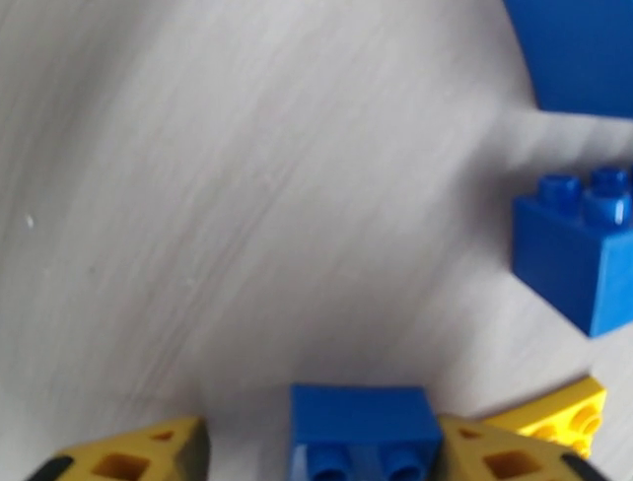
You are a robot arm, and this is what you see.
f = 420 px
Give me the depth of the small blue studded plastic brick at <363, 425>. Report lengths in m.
about 0.080 m
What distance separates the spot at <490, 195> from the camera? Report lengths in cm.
about 8.1 cm
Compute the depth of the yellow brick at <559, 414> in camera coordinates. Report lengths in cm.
about 9.2 cm
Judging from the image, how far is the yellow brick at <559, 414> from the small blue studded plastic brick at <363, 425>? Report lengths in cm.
about 6.1 cm
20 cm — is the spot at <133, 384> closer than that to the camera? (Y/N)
Y
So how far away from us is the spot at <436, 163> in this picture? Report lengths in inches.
about 3.1 in
